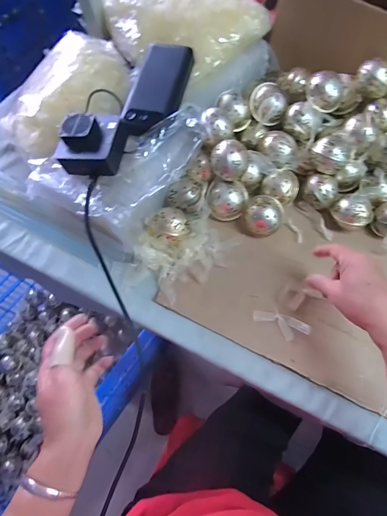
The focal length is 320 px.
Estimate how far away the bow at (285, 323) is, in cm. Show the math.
Endpoints: (258, 310), (307, 335)
Physical size: about 7.3 cm
Size in the image = sqrt((307 - 258)^2 + (335 - 310)^2) = 55 px
Distance from the camera = focal length * physical size / size in the image = 320 * 7.3 / 55 = 42.5 cm
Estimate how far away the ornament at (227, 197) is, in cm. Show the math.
Endpoints: (225, 181), (225, 221)
Physical size: about 6.1 cm
Size in the image = 221 - 181 = 40 px
Distance from the camera = focal length * physical size / size in the image = 320 * 6.1 / 40 = 48.8 cm
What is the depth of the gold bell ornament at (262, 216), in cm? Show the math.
Endpoints: (262, 194), (262, 237)
Physical size: about 6.3 cm
Size in the image = 237 - 194 = 43 px
Distance from the camera = focal length * physical size / size in the image = 320 * 6.3 / 43 = 46.9 cm
